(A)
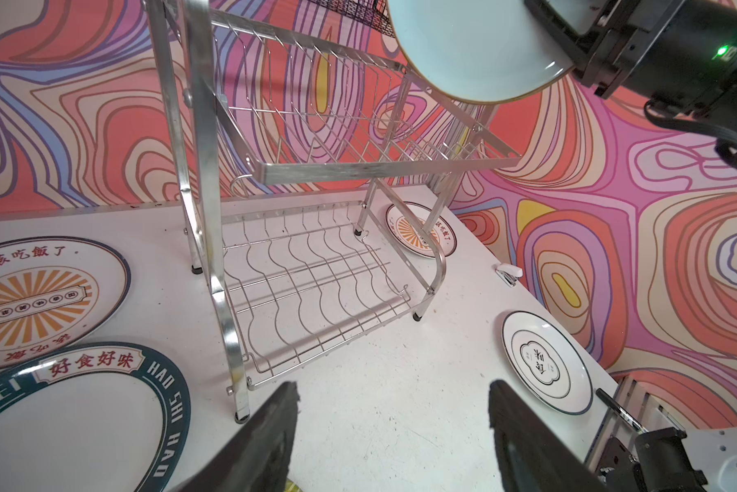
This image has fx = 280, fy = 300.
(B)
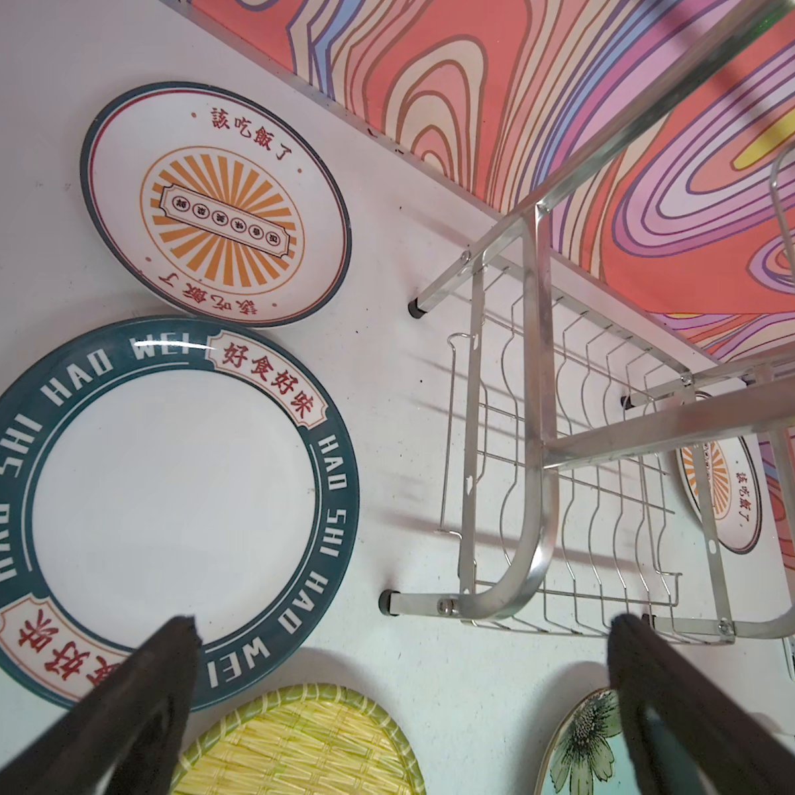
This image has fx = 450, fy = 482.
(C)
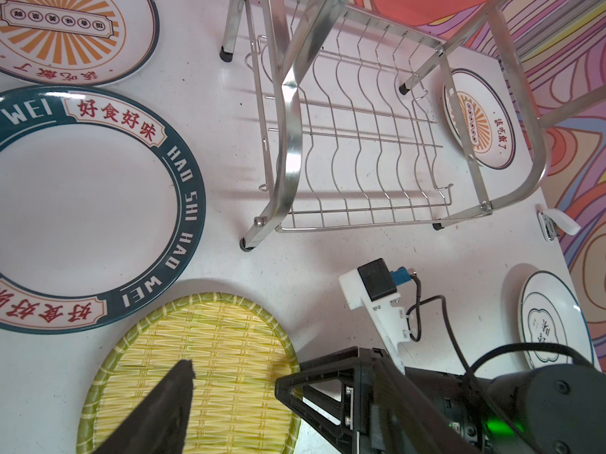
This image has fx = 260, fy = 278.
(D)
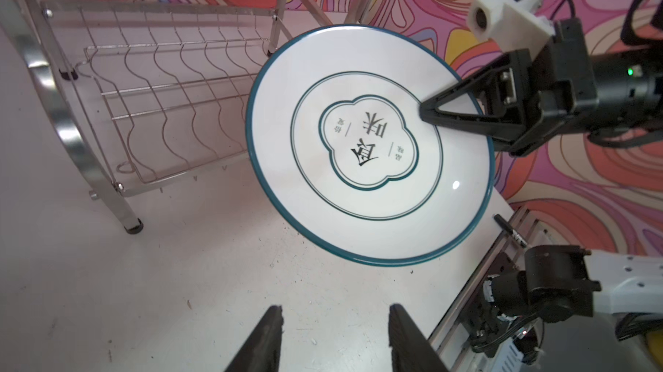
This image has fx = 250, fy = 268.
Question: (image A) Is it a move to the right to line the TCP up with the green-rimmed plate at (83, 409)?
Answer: no

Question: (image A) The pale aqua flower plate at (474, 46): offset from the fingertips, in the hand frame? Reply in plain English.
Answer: 79 mm to the right, 125 mm up and 244 mm forward in the hand's frame.

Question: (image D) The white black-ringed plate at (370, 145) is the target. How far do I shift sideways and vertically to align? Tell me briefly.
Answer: About 31 mm to the right and 22 mm up.

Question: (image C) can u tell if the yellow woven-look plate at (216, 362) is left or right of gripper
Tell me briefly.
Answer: Left, as far as I can tell.

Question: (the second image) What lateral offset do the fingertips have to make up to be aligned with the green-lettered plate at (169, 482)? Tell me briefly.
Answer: About 134 mm to the left, I think.

